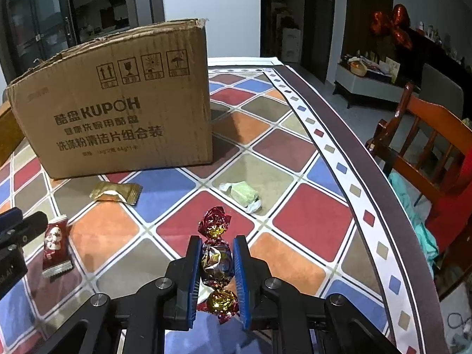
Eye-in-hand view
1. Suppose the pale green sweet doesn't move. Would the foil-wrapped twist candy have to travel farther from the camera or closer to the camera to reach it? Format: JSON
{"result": "farther"}
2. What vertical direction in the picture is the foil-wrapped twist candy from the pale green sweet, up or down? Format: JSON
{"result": "down"}
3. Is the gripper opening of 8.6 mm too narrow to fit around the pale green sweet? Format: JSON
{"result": true}
